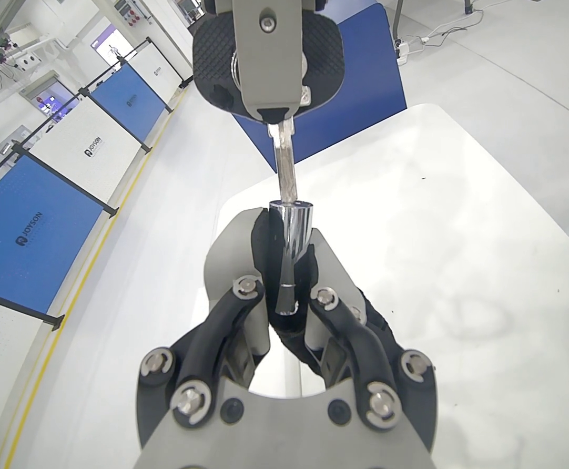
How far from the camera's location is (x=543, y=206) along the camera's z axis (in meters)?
0.84

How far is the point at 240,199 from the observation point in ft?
2.33

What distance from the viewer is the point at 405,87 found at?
163.9 centimetres

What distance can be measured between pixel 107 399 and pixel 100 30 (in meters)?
6.40

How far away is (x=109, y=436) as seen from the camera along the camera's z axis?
1260mm

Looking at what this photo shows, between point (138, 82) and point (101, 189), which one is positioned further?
point (138, 82)

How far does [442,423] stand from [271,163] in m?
0.70

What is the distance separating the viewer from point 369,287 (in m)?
0.38

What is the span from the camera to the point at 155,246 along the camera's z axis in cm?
214.1

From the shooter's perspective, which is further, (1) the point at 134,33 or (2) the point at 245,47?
(1) the point at 134,33

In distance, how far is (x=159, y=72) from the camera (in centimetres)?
489.3

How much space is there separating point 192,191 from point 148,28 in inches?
185.47

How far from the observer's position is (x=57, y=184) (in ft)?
8.82

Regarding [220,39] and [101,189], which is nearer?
[220,39]

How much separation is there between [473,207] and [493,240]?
0.06 metres

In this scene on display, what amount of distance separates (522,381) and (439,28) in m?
2.56

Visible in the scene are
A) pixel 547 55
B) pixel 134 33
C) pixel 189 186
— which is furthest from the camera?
pixel 134 33

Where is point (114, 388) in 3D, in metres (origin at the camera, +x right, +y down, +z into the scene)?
(-1.011, 0.912, 1.442)

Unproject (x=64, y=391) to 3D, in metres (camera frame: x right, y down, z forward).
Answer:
(-1.553, 1.108, 1.672)

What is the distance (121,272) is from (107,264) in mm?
400

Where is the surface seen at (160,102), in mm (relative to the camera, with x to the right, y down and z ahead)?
(-2352, -2500, 4690)

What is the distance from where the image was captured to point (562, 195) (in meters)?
0.83

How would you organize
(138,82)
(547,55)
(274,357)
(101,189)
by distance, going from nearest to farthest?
(274,357) → (547,55) → (101,189) → (138,82)
